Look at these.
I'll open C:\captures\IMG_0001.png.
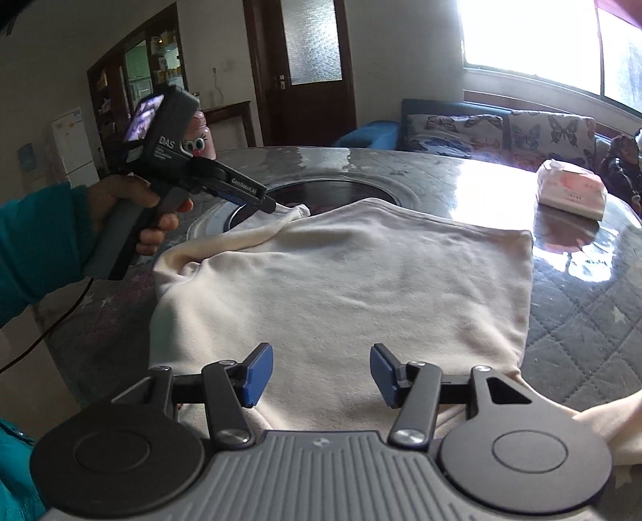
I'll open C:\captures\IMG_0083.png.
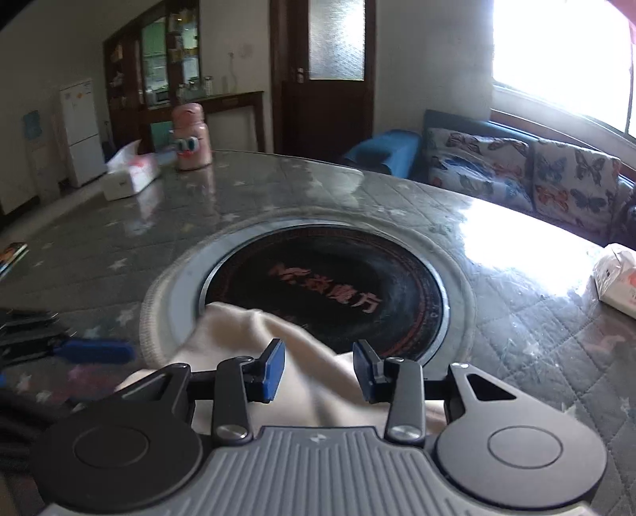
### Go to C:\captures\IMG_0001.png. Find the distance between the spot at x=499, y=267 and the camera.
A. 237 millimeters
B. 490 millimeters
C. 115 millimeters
A

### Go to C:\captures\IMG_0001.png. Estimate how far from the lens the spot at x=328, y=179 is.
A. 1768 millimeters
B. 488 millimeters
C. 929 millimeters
B

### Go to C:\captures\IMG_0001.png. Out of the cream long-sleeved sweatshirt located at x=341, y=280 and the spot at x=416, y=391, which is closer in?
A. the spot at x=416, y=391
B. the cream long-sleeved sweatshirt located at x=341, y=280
A

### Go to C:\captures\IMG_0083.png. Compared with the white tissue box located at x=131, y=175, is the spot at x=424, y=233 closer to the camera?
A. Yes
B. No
A

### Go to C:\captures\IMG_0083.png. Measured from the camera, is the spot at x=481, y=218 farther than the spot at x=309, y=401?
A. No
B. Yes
B

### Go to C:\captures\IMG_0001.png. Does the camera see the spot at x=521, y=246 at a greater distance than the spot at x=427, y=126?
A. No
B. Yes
A

